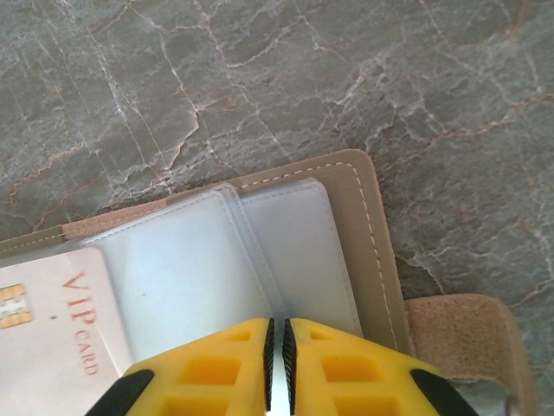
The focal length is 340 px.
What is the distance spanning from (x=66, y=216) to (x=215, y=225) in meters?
0.060

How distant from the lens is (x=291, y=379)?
8.1 cm

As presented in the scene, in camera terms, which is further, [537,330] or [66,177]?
[66,177]

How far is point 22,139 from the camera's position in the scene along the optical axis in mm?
113

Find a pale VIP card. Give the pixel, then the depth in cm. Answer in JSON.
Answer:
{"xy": [52, 320], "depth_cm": 10.2}

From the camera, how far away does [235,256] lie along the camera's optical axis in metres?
0.091

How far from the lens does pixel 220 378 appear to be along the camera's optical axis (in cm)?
7.2

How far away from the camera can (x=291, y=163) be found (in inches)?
3.49

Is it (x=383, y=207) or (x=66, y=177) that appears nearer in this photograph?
(x=383, y=207)

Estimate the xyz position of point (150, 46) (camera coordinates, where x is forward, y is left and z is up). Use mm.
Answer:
(94, 36, 44)

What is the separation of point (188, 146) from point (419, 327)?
0.079m

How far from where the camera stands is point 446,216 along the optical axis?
8.0 cm

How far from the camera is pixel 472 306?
0.267 ft

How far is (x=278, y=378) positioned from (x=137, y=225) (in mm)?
59

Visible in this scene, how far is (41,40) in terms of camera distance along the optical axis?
104 mm

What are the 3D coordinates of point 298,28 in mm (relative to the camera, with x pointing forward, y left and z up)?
(82, -4, 43)

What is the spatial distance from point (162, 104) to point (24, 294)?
72 mm
